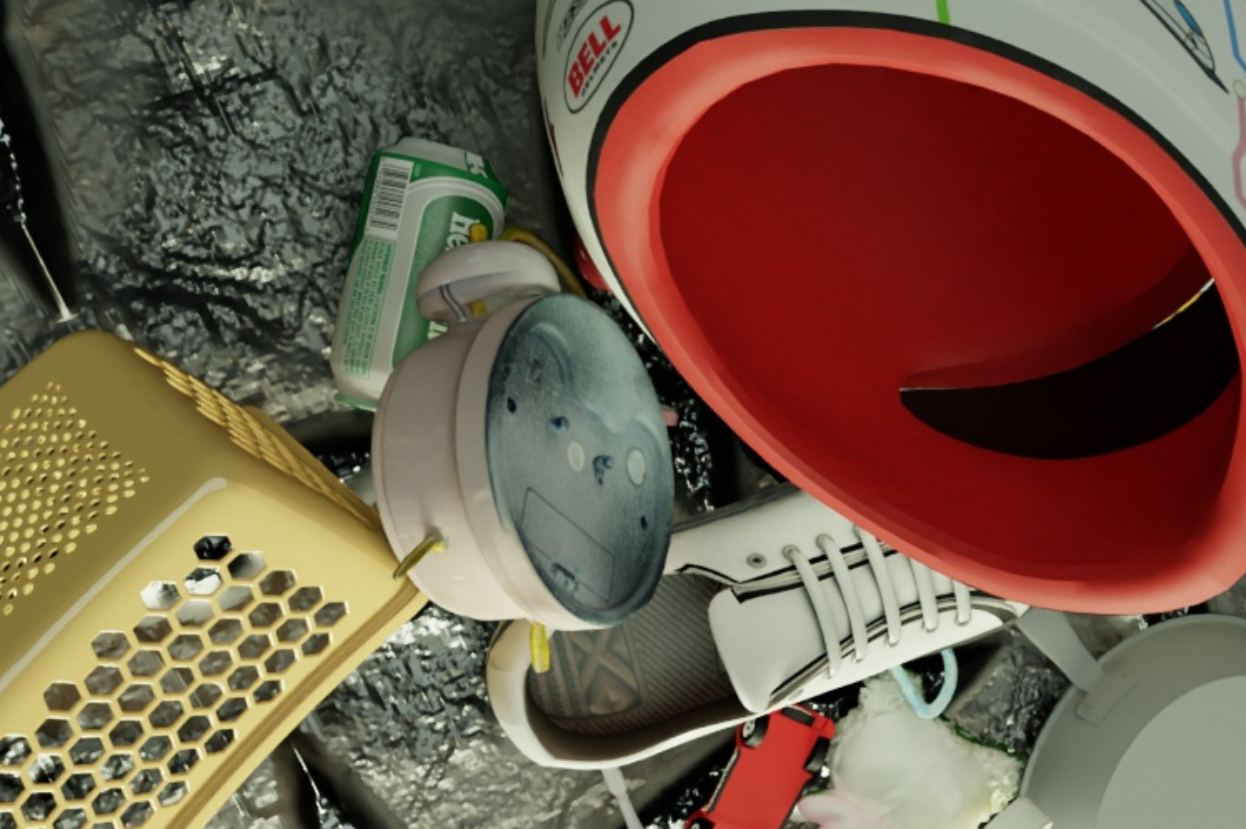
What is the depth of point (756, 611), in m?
0.57
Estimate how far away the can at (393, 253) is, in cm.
58.0
